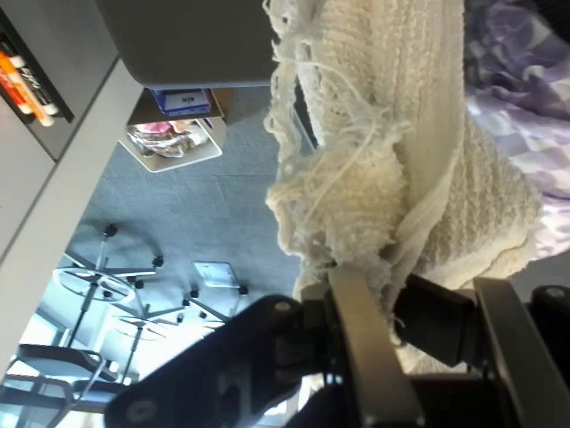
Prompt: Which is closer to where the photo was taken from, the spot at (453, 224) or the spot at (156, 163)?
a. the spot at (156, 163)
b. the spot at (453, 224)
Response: b. the spot at (453, 224)

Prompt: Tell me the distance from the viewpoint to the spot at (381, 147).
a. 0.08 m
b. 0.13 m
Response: b. 0.13 m

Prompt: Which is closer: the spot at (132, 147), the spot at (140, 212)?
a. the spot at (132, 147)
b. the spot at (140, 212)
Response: a. the spot at (132, 147)

